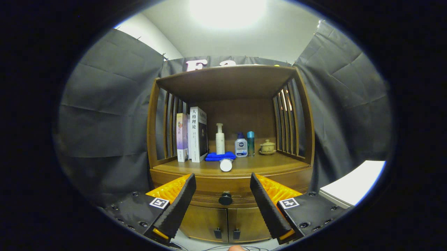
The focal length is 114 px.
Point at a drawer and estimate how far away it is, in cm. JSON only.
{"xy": [223, 186], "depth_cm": 28.7}
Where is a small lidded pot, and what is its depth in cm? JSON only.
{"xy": [267, 147], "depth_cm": 53.1}
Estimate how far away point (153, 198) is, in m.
0.06
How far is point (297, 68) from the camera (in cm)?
30.8
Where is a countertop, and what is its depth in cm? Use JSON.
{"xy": [272, 166], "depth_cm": 34.9}
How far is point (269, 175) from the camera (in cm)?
28.0
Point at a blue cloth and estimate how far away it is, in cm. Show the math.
Position in the image: (220, 156)
Edges: (205, 157), (235, 155)
Apparent size = sqrt((235 - 205)^2 + (157 - 155)^2) = 30 px
Physical size: about 13.4 cm
Distance = focal length * physical size / apparent size = 114 * 13.4 / 30 = 50.9 cm
